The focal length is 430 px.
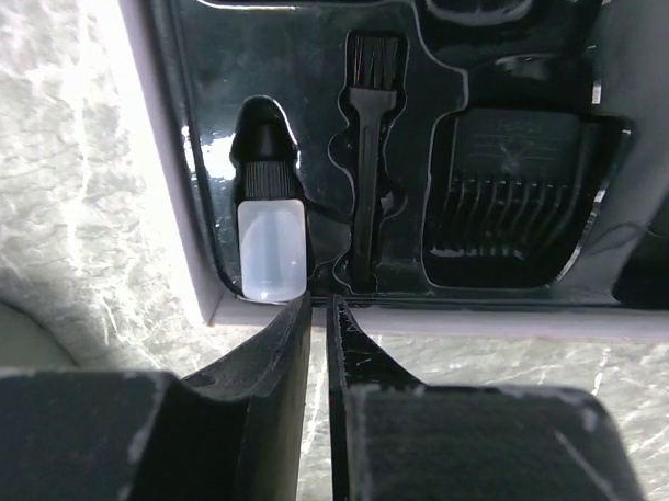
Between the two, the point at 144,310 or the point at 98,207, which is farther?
the point at 144,310

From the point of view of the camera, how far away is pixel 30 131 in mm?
179

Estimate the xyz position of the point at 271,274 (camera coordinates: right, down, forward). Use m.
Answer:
(-0.021, 0.008, 0.142)

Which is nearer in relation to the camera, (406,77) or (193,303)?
(406,77)

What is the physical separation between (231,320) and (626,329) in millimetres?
139

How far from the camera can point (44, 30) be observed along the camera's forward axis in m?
0.15

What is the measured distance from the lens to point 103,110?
172 millimetres

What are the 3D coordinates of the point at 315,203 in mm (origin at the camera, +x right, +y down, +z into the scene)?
(-6, -15, 133)

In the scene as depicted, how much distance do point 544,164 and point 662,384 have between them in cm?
21.5

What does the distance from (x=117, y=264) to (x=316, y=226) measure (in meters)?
0.14

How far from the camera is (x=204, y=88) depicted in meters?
0.11

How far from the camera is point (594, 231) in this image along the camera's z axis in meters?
0.14

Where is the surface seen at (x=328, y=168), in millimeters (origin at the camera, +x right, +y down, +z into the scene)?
(-2, -24, 125)

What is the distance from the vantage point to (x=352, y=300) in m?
0.15

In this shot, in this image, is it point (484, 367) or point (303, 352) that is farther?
point (484, 367)

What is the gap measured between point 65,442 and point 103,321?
0.801 ft

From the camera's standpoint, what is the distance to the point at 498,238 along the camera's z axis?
0.14 meters

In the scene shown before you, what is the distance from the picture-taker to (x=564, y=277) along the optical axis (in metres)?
0.14

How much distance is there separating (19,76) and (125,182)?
54 mm

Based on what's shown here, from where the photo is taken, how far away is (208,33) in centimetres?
10.4

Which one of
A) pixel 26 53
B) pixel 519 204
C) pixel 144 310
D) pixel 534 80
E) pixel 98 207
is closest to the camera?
pixel 534 80

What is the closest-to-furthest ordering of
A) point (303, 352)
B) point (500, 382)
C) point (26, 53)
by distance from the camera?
point (303, 352), point (26, 53), point (500, 382)

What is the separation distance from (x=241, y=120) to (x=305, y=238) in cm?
4.1
